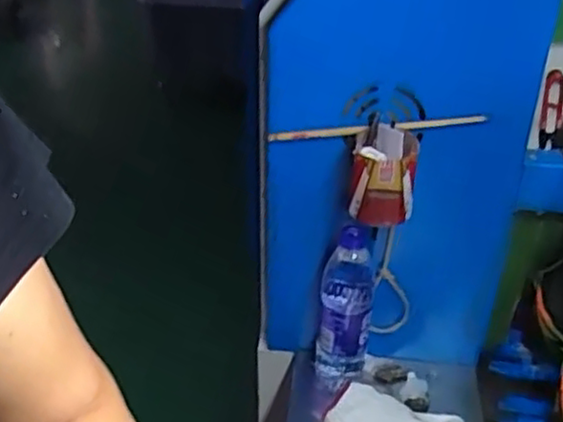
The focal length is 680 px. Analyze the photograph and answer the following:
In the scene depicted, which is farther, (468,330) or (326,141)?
(468,330)

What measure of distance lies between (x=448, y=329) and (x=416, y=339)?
2.09 inches

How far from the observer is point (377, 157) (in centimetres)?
68.7

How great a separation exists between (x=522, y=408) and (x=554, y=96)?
40.1 centimetres

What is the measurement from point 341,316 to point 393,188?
7.33 inches

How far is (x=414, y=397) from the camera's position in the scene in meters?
0.85

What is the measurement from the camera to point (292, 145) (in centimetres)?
78.2

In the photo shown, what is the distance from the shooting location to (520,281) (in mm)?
956

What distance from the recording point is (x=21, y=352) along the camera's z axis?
0.31 metres

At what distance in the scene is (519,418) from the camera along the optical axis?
86.2 centimetres

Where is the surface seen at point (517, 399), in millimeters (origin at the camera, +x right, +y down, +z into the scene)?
(307, 246, 895)

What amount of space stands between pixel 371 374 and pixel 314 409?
91mm

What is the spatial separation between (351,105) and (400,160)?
123 millimetres

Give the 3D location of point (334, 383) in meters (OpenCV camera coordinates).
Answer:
(0.067, 0.220, 0.866)

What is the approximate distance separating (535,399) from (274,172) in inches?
17.72

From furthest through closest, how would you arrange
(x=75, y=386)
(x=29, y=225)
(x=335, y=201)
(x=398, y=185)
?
(x=335, y=201)
(x=398, y=185)
(x=75, y=386)
(x=29, y=225)

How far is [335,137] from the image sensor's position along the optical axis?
74.6 centimetres

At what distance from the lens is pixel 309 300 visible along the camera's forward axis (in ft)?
2.87

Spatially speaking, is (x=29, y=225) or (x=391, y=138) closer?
(x=29, y=225)

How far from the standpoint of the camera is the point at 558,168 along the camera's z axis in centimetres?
74.3

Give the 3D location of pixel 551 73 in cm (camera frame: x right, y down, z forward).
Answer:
(28.2, -14.4, 72.1)

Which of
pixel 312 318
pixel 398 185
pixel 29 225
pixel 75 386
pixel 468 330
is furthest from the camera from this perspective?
pixel 468 330

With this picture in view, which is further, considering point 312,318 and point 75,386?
point 312,318
